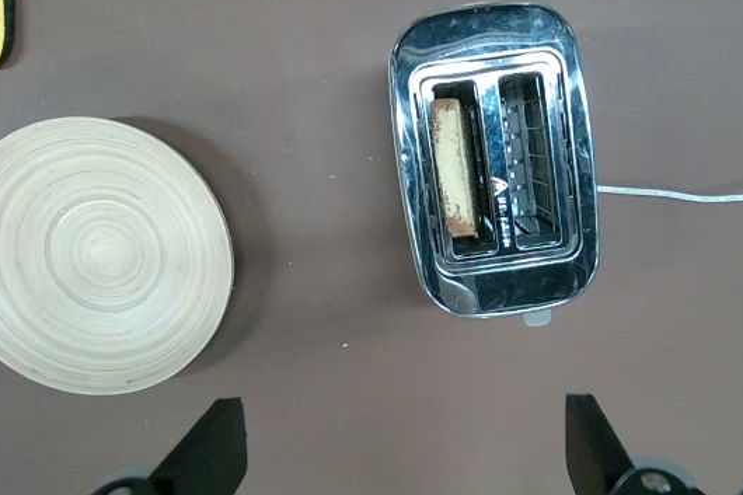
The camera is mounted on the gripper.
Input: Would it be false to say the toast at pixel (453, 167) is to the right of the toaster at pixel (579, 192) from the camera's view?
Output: Yes
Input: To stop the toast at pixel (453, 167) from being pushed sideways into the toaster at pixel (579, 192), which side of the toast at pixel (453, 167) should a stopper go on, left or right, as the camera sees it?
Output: Right
